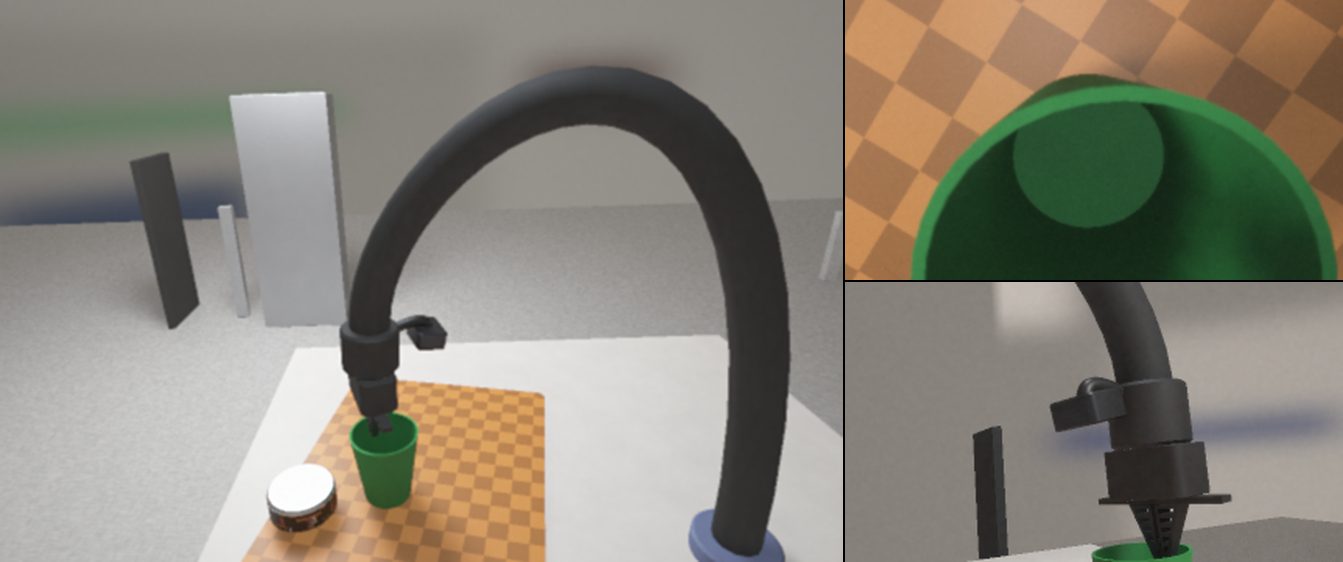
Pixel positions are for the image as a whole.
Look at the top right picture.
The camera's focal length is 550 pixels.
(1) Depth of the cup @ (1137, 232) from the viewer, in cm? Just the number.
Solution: 20
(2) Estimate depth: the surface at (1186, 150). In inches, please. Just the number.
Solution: 7
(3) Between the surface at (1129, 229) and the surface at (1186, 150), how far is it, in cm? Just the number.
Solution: 4
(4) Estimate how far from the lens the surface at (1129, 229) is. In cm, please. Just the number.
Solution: 21
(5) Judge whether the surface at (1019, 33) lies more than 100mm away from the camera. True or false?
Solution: True.
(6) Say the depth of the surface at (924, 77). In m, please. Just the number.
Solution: 0.19
